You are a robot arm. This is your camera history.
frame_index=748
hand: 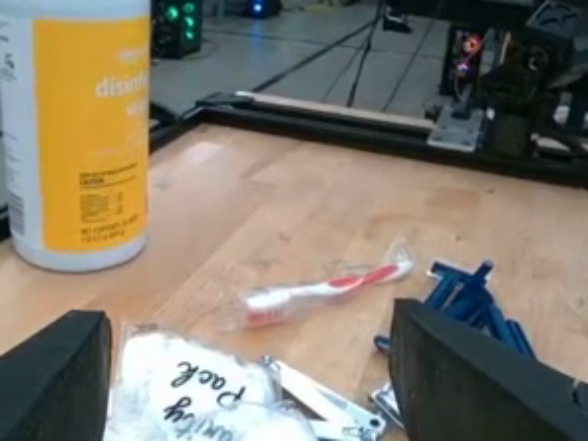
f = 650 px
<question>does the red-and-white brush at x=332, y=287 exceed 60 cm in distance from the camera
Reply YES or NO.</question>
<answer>NO</answer>
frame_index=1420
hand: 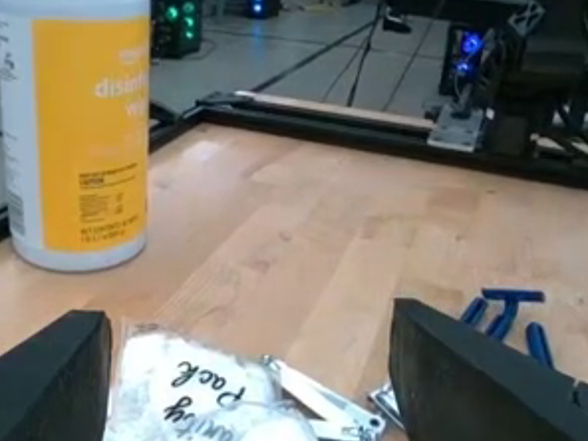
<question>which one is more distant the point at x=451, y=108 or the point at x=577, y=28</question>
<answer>the point at x=451, y=108</answer>
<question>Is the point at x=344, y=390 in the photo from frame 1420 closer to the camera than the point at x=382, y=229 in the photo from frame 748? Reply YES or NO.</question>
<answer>YES</answer>
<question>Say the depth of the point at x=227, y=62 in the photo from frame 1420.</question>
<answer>381.5 cm</answer>
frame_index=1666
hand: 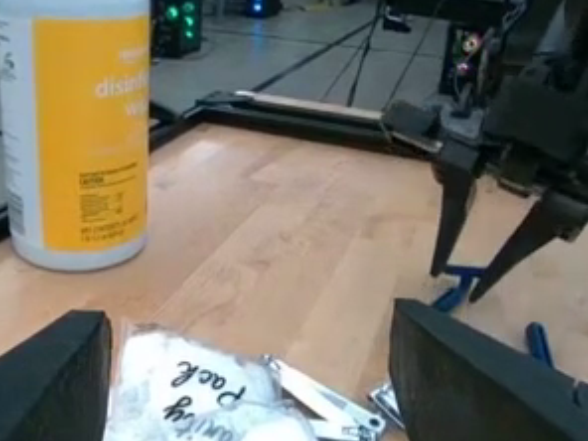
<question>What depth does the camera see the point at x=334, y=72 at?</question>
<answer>380.7 cm</answer>
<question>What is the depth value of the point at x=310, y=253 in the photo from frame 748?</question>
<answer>53.5 cm</answer>
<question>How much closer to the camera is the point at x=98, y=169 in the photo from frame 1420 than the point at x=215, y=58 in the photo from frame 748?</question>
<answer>347.4 cm</answer>
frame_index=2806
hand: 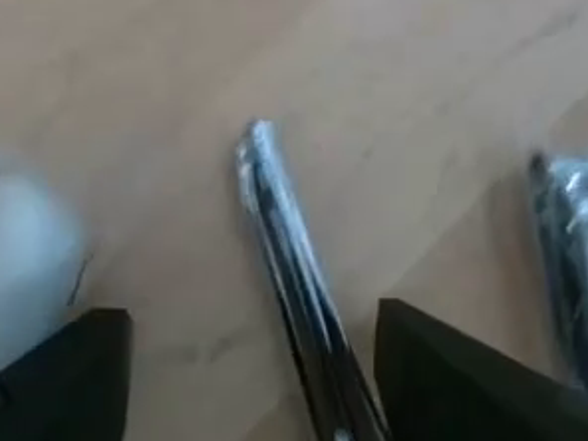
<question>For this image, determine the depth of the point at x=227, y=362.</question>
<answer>9.9 cm</answer>
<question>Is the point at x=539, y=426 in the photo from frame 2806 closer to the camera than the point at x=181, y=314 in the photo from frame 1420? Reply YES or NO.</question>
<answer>YES</answer>
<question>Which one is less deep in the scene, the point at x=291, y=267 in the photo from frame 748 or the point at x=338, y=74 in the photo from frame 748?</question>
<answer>the point at x=291, y=267 in the photo from frame 748</answer>
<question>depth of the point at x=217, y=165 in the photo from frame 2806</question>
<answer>9.9 cm</answer>
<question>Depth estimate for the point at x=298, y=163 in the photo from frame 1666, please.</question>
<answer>73.1 cm</answer>
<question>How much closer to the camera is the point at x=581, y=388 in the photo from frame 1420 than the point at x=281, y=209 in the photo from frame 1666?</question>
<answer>53.0 cm</answer>
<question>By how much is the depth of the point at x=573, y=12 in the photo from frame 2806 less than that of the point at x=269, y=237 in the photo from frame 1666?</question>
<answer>44.0 cm</answer>
